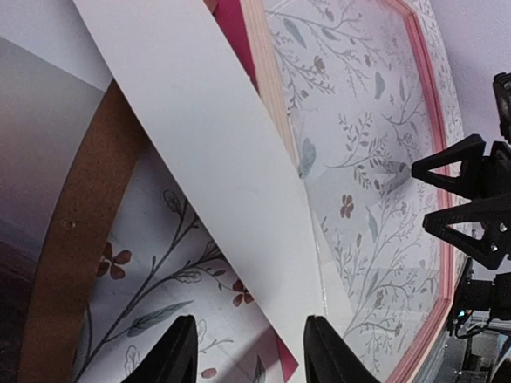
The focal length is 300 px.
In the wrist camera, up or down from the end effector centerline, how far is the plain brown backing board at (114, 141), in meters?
0.059 metres up
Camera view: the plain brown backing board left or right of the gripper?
left
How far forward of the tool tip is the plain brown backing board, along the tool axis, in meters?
0.027 metres
